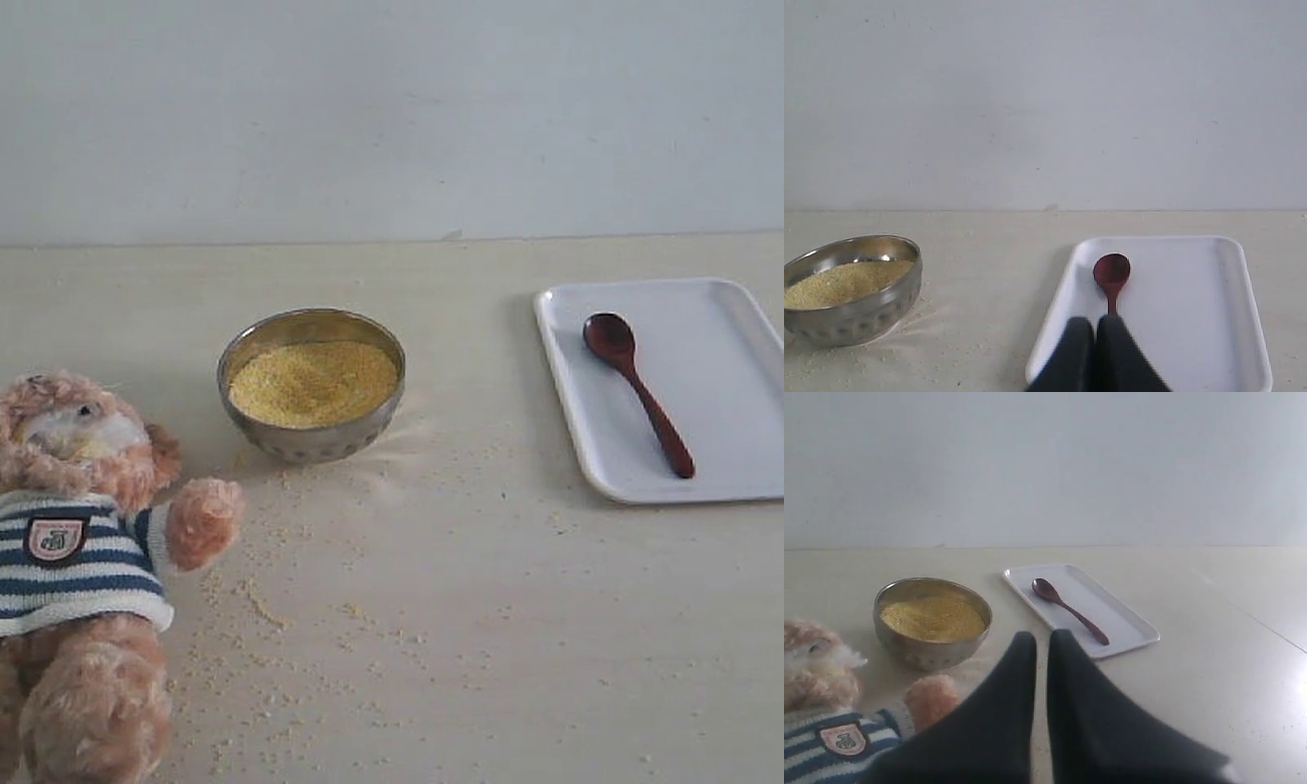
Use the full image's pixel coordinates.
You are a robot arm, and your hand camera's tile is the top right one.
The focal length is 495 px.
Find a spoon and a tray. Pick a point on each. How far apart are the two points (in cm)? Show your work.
Spoon: at (1111, 271), depth ≈ 53.7 cm
Tray: at (1201, 322), depth ≈ 46.7 cm
Gap in the image plane ≈ 9.2 cm
Depth gap = 53.7 − 46.7 = 7.0 cm
Straight-line distance = √(gap in the image plane² + depth gap²) = √(9.2² + 7.0²) = 11.6 cm
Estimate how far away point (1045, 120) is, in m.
0.659
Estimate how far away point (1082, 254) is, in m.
0.591
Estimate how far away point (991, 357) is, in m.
0.448
